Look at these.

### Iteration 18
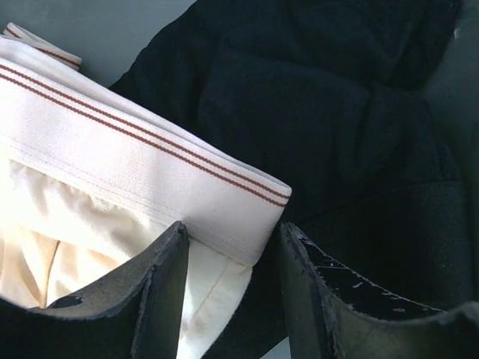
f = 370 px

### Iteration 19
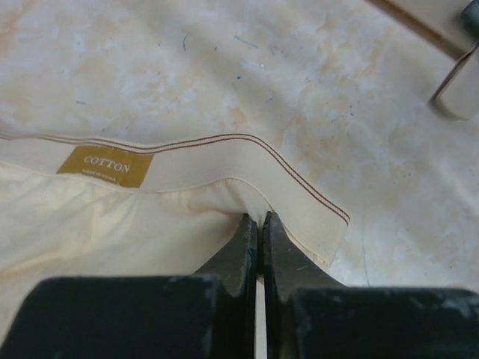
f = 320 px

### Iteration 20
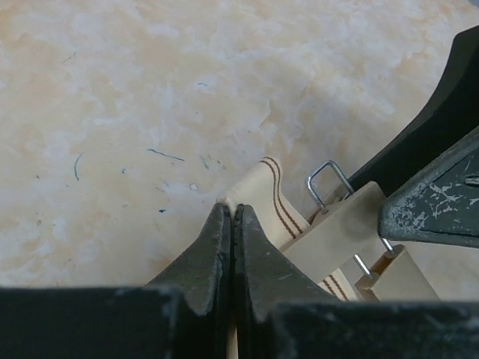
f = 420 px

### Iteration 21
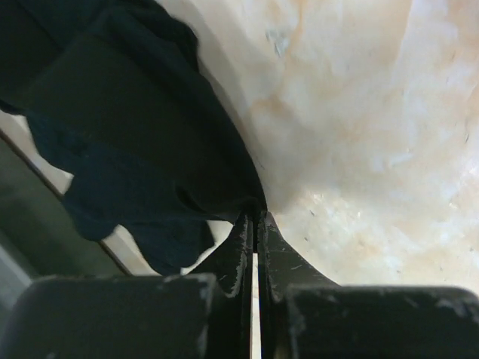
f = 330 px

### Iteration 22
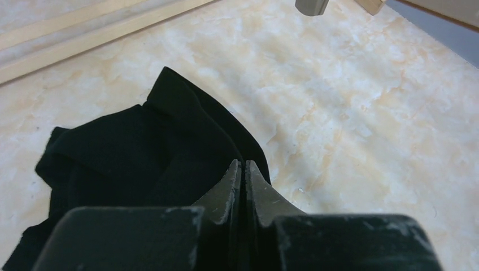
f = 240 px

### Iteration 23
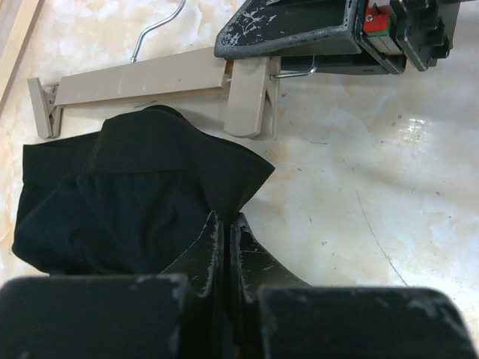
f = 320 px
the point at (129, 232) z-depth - 9 inches.
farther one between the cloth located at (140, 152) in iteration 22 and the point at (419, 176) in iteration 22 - The point at (419, 176) in iteration 22.
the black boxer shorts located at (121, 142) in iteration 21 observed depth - 6 inches.
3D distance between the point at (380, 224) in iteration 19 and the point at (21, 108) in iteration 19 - 12 inches.
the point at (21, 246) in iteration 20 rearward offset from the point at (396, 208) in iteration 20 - 3 inches.
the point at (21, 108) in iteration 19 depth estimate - 10 inches.
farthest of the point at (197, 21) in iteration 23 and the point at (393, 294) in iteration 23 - The point at (197, 21) in iteration 23.
